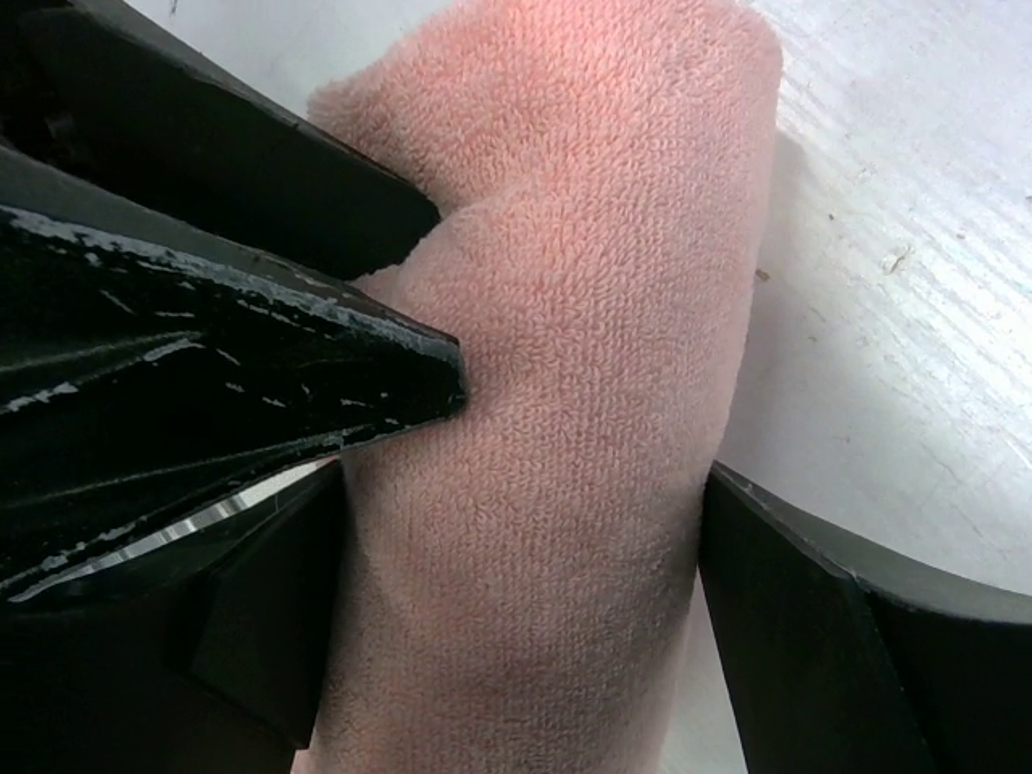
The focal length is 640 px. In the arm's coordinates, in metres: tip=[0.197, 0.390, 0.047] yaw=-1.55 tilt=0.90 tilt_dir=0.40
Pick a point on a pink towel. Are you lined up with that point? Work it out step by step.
Pink towel: at (589, 137)
Spot straight below the gripper: (522, 473)
Offset right in the image ≈ 0.028 m
Offset up in the image ≈ 0.062 m
Image right, in the arm's axes = (cos(yaw), sin(yaw)) = (cos(-1.55), sin(-1.55)) = (0.021, -1.000)
Image up, in the arm's axes = (-sin(yaw), cos(yaw)) = (1.000, 0.021)
Move = offset right × image right + offset up × image up = 0.028 × (0.021, -1.000) + 0.062 × (1.000, 0.021) = (0.063, -0.027) m
Goal = tip + move = (0.197, 0.390) + (0.063, -0.027) = (0.260, 0.363) m
Length of the move = √(0.063² + (-0.027)²) = 0.069 m
Lined up (within 0.02 m)? 0.069 ≥ 0.02, so no
